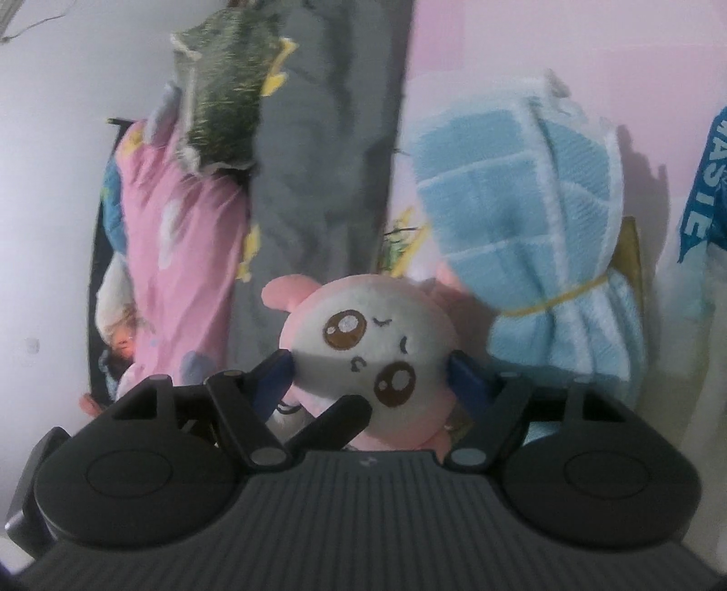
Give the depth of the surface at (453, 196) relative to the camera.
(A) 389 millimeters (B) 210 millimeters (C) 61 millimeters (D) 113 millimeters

(D)

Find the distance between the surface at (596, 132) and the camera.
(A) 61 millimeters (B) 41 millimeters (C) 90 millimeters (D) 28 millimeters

(C)

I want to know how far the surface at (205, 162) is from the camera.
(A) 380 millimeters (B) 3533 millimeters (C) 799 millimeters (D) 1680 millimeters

(A)

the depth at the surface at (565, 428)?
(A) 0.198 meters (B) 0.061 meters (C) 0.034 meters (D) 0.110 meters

(B)

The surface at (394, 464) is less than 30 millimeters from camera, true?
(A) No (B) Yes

(A)

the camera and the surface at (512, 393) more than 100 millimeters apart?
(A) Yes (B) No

(B)

